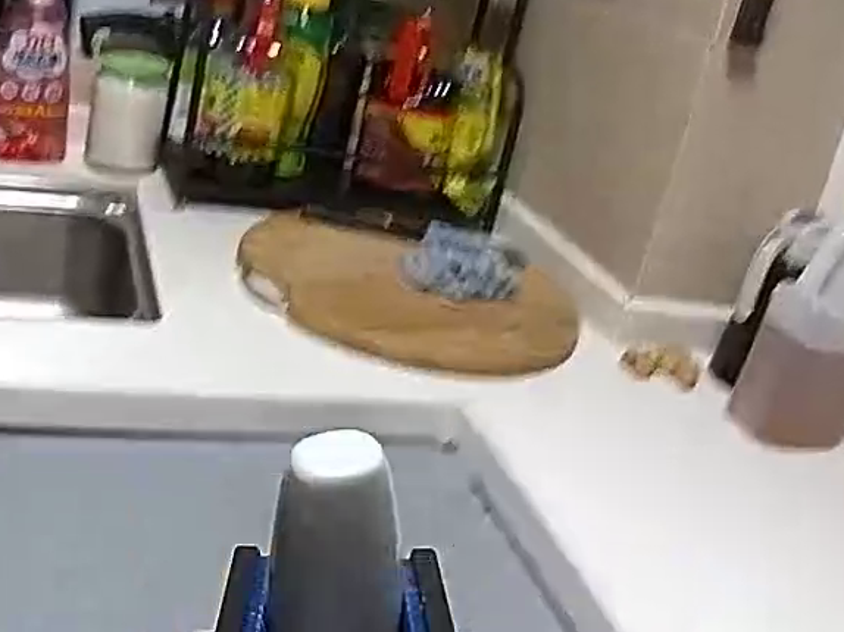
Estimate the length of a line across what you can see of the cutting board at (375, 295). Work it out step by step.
Actual span ≈ 33.7 cm
Opposite edges: (241, 265), (576, 340)
Span in the image = √((576 − 241)² + (340 − 265)²) = 343 px
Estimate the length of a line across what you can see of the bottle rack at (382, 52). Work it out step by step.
Actual span ≈ 41.7 cm
Opposite edges: (181, 19), (519, 75)
Span in the image = √((519 − 181)² + (75 − 19)²) = 343 px
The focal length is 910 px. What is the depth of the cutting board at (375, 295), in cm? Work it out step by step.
Distance from the camera = focal length × actual span ÷ span in the image = 910 × 33.7 ÷ 343 = 89.4 cm
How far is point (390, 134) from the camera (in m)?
1.061
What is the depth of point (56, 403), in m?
0.639
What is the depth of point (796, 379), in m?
0.760
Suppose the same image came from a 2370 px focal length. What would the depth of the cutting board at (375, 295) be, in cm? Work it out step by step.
Distance from the camera = focal length × actual span ÷ span in the image = 2370 × 33.7 ÷ 343 = 232.9 cm
